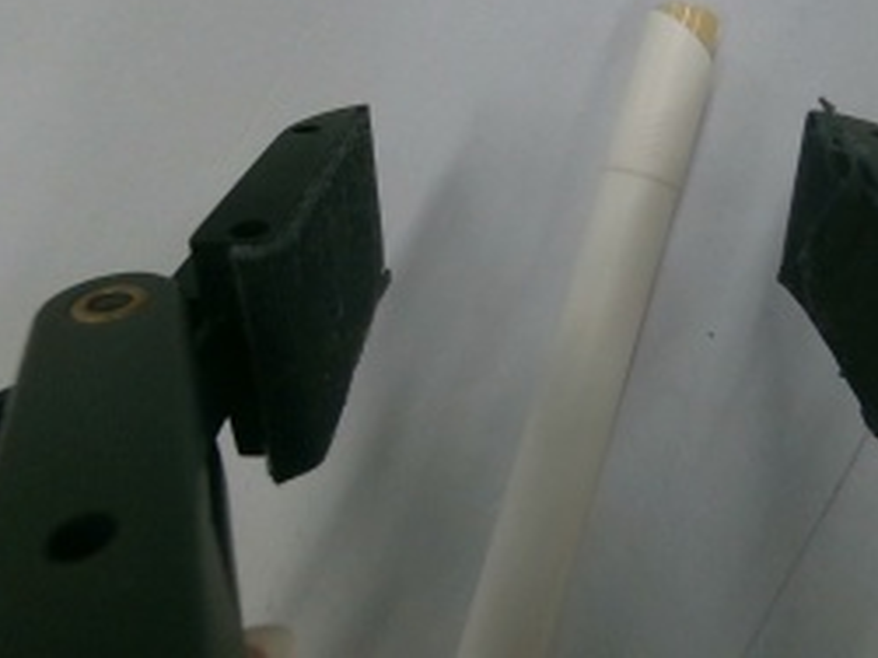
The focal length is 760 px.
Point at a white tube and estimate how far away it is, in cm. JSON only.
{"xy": [568, 425], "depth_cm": 11.2}
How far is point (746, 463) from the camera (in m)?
0.119
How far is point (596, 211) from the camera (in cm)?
11.4
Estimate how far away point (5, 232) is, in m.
0.127
